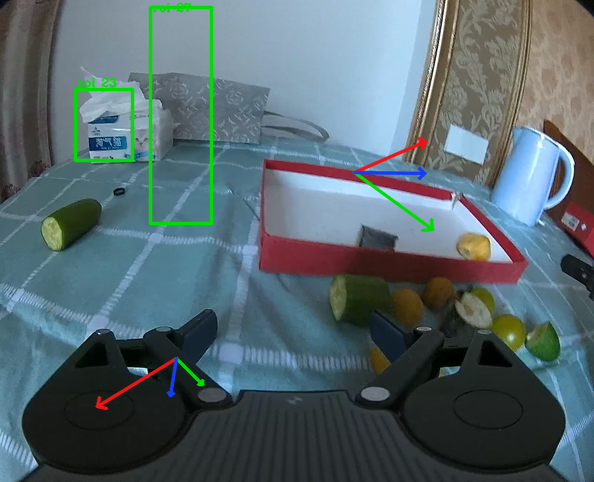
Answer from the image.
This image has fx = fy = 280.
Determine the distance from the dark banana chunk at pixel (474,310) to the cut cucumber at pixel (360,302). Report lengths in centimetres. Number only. 8.9
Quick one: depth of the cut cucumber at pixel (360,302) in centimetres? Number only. 16.8
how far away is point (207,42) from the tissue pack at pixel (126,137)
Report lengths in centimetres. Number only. 50.3
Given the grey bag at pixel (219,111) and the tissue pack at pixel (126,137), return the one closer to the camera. tissue pack
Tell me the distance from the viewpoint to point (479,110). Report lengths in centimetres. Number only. 65.8
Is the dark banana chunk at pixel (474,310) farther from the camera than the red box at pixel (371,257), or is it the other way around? red box
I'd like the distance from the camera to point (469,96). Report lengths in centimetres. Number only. 63.5
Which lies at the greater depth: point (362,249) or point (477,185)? point (477,185)
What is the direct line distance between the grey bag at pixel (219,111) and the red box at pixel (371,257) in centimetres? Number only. 42.2
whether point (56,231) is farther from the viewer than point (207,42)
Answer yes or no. no
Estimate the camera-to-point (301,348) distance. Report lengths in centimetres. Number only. 16.1
